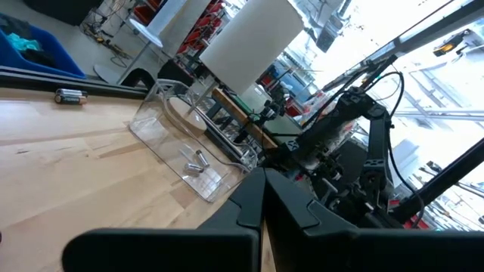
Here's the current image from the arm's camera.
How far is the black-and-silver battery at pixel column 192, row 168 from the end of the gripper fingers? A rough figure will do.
44 cm.
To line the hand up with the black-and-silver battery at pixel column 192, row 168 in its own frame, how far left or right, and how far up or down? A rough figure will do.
Left 12 cm; down 19 cm.
